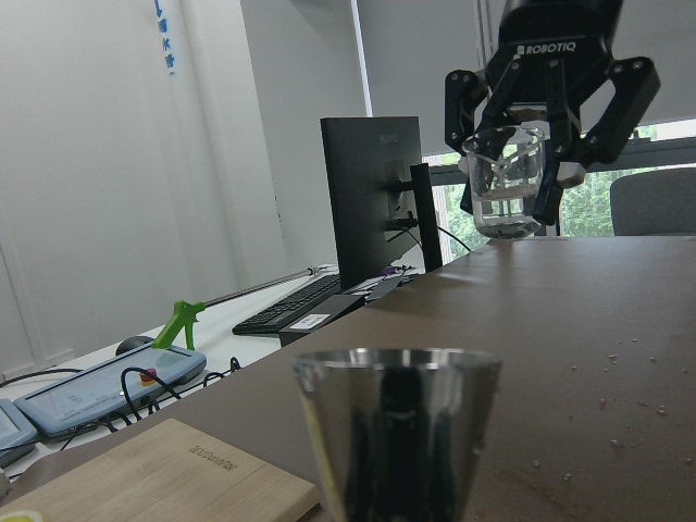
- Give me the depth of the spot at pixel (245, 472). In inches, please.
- 17.9 in
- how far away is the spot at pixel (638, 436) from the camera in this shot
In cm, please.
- 44.4 cm
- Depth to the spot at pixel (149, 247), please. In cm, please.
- 262.3 cm
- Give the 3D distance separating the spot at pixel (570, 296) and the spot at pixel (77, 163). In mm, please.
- 2291 mm
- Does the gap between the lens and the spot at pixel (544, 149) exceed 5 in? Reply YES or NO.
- YES
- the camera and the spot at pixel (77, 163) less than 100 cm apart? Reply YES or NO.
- NO
